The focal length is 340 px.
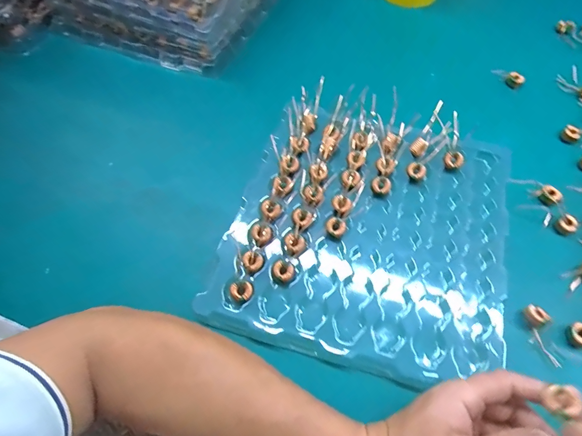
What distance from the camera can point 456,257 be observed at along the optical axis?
346mm

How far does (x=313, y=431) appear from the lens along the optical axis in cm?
24.3

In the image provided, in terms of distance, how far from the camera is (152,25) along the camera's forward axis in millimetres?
512

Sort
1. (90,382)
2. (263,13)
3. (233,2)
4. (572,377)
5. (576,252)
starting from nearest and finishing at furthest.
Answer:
(90,382) < (572,377) < (576,252) < (233,2) < (263,13)

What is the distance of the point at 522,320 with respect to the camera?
0.318 meters

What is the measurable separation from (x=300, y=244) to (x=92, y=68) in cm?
48.3

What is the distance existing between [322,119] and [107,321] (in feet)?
1.043

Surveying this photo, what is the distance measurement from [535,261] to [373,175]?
0.647 feet

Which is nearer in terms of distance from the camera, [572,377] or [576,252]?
[572,377]

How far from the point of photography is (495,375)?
0.236m

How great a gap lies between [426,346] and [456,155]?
8.83 inches

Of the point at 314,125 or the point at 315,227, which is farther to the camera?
the point at 314,125

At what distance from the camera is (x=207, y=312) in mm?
330

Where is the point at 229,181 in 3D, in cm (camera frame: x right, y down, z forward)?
(-12.0, -7.3, 70.3)

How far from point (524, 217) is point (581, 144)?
0.465ft

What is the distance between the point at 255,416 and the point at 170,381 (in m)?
0.068

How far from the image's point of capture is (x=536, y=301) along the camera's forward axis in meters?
0.322

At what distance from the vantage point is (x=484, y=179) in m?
0.380

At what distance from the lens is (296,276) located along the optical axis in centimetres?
34.6

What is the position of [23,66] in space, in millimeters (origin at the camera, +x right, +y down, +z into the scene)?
(-410, -235, 577)

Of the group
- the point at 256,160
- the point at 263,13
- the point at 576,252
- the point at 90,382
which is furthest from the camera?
the point at 256,160

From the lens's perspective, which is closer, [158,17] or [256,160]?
[158,17]

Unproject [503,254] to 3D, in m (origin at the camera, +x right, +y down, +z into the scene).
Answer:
(0.225, 0.039, 0.338)
